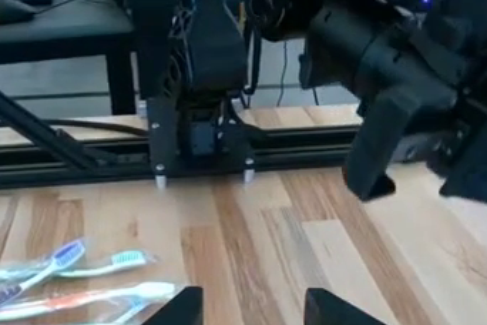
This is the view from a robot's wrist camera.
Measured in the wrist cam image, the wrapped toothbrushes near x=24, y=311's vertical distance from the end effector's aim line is 15 cm down.
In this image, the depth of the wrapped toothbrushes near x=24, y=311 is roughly 39 cm.
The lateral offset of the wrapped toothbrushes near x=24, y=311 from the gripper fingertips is 17 cm left.
